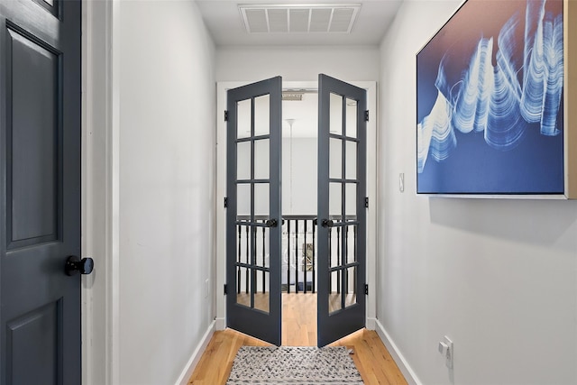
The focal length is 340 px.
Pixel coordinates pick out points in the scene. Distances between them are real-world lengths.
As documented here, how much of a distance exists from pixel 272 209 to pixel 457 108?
64.1 inches

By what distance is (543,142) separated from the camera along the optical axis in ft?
3.02

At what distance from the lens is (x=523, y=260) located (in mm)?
1054

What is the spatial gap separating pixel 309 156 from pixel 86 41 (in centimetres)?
706

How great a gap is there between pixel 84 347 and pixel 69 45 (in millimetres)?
1016

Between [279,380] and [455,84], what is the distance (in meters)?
1.97

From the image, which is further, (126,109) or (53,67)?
(126,109)

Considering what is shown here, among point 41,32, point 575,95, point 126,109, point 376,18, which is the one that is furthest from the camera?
point 376,18

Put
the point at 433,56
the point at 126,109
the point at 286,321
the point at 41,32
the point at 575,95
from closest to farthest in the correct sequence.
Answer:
1. the point at 575,95
2. the point at 41,32
3. the point at 126,109
4. the point at 433,56
5. the point at 286,321

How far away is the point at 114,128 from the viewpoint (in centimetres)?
121

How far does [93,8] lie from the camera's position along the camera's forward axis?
46.6 inches

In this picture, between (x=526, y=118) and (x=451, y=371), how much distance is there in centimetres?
117

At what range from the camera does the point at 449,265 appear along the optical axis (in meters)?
1.56

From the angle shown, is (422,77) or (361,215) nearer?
(422,77)

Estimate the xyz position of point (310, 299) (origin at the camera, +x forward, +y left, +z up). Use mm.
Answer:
(3865, -252, -1224)

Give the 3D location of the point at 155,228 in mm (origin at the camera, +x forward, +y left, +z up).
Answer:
(1629, 639, -173)

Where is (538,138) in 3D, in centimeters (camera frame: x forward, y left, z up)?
(93, -69, 15)

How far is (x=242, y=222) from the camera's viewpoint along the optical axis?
113 inches

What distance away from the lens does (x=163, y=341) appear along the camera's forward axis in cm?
173

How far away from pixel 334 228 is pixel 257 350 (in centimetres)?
117

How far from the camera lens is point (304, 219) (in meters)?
4.22

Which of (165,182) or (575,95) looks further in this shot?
(165,182)

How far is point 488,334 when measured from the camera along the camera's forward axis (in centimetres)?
125
